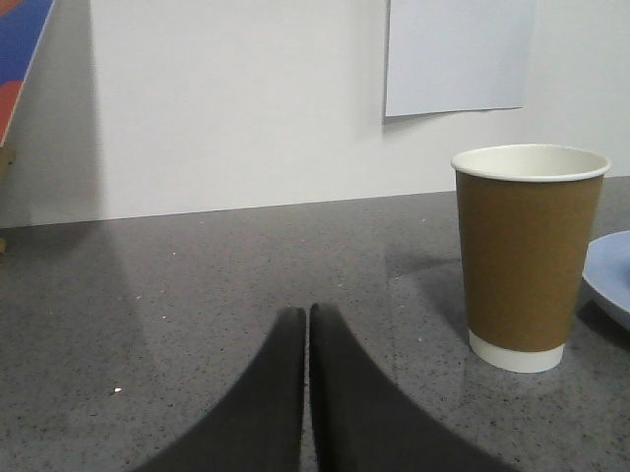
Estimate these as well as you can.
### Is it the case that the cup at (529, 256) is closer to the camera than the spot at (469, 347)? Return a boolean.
true

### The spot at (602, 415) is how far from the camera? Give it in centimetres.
about 26.3 cm

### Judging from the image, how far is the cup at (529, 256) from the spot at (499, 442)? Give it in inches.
about 4.0 in

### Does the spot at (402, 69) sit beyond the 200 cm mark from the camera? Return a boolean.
false

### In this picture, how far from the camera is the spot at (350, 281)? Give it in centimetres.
about 43.8 cm

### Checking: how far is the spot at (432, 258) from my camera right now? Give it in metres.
about 0.476 m

